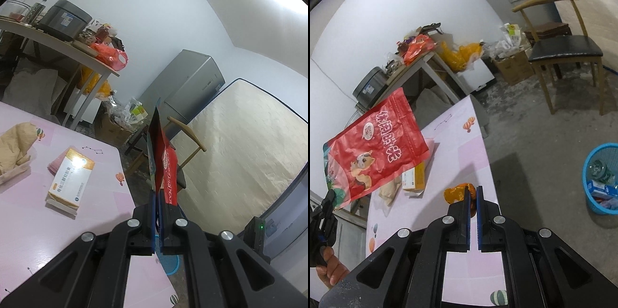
the wooden chair at column 566, row 51 z distance from camera	39.3 centimeters
which nearer point column 507, row 54 or point column 425, row 50	point column 425, row 50
lens-to-point column 515, row 112 distance	98.3 centimeters
point column 400, row 127 distance from lens	19.9 centimeters
point column 584, row 180 observed depth	32.7 centimeters
point column 507, row 54 distance from the wooden chair at column 566, row 51	78.1 centimeters
distance camera to point column 452, row 67	144.7 centimeters
